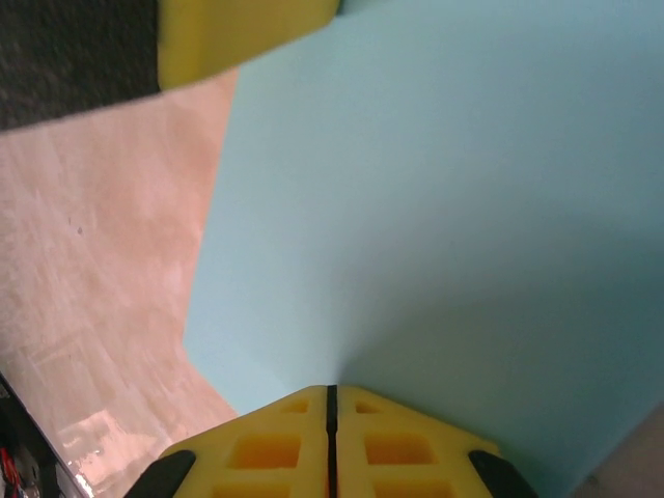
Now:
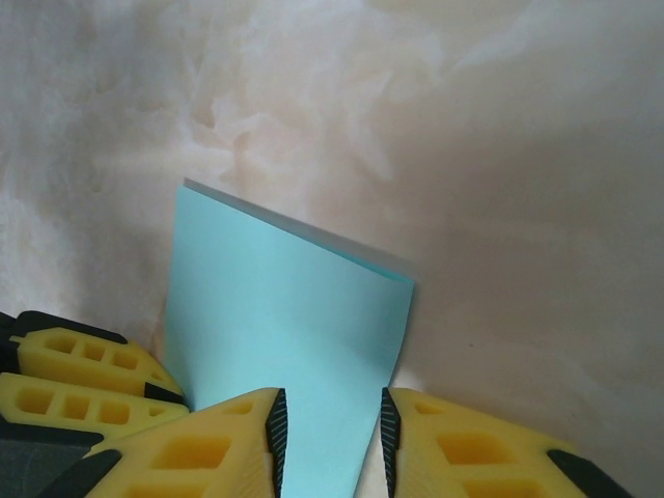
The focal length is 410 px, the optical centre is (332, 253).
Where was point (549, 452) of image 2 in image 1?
on the gripper
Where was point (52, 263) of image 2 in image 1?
out of view
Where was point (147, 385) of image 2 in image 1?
out of view
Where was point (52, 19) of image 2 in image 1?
out of view
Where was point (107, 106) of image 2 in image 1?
out of view
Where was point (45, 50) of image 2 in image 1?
out of view
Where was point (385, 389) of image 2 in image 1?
on the gripper
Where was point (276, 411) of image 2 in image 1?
on the gripper
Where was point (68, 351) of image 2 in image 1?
out of view
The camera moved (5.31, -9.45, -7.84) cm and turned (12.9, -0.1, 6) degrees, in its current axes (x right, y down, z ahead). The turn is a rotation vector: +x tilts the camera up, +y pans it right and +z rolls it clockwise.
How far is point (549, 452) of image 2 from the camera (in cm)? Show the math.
In image 1: it moves with the camera, so can't triangulate
Estimated depth ≈ 6.2 cm
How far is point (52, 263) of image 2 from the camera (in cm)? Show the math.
In image 1: out of view, so can't triangulate
Estimated depth ≈ 23.4 cm
